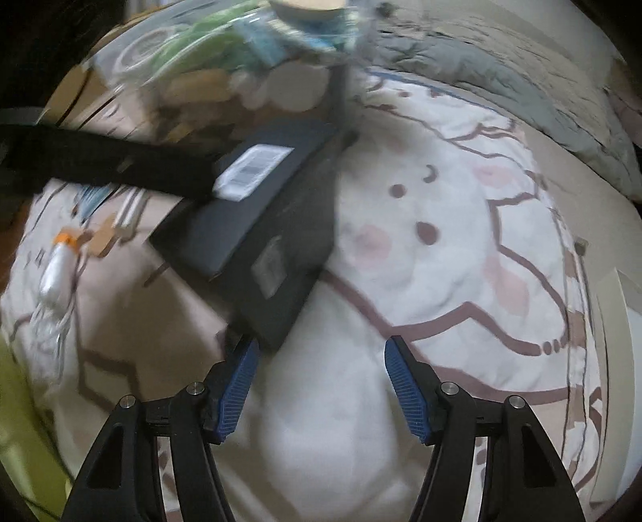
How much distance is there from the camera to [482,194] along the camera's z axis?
0.744 feet

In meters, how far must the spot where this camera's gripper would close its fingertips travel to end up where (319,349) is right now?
0.025

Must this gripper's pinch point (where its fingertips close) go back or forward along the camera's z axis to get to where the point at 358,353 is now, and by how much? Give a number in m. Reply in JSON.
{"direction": "forward", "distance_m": 0.021}

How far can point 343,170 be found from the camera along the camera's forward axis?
237 millimetres

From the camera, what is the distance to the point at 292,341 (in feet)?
0.503

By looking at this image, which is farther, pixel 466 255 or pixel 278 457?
pixel 466 255

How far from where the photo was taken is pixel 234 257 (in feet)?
0.256

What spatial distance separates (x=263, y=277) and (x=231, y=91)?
210 mm

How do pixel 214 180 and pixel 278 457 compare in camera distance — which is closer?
pixel 214 180

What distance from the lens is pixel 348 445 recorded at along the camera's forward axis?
0.121 m

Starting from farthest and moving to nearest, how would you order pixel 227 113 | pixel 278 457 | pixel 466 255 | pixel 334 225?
pixel 227 113 → pixel 466 255 → pixel 334 225 → pixel 278 457

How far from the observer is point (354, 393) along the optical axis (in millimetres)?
138

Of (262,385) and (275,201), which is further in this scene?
(262,385)

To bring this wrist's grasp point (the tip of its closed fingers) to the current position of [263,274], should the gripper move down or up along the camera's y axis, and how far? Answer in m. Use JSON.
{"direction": "up", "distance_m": 0.037}

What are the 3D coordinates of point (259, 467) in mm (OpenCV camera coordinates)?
(-38, 115, 112)

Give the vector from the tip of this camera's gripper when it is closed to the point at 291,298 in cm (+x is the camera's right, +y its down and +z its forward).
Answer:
(-1.9, -2.4, 1.2)

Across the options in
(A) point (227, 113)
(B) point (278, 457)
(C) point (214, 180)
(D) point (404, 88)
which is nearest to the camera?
(C) point (214, 180)

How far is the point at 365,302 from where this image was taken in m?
0.167

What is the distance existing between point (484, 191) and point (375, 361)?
0.755 feet

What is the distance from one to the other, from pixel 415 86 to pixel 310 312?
430mm

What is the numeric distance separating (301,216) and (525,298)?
0.202 meters

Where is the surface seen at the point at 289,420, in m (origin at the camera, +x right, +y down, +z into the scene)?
(-0.020, 0.086, 0.129)

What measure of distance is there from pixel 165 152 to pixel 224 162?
1.56 inches

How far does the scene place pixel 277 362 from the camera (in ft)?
0.480

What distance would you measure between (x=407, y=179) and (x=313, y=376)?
0.206 meters

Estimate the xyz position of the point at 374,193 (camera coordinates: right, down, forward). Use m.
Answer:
(0.049, -0.077, 0.220)

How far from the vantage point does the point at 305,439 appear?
0.123m
